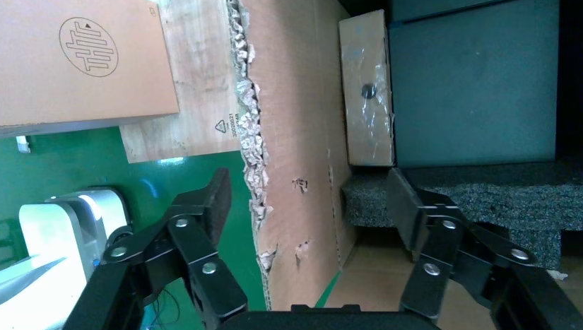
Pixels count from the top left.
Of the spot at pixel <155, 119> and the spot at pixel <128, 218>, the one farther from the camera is the spot at pixel <128, 218>.
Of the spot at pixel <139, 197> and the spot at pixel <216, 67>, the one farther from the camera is the spot at pixel <139, 197>.
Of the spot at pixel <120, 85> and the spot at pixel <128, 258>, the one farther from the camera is the spot at pixel <120, 85>.
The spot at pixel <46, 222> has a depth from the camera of 1.49 m.
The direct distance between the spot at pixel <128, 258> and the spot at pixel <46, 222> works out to 1.81 m.
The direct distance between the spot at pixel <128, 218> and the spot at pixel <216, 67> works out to 1.11 m.
